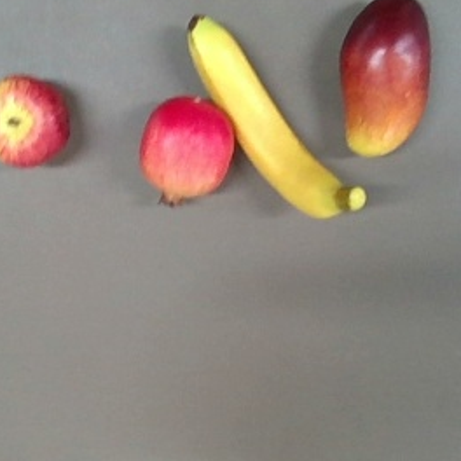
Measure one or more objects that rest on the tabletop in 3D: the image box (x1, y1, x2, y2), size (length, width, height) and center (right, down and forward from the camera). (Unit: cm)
- yellow banana: [187, 16, 367, 218], [17.8, 4.7, 8.9], [2.2, -8.5, 53.4] cm

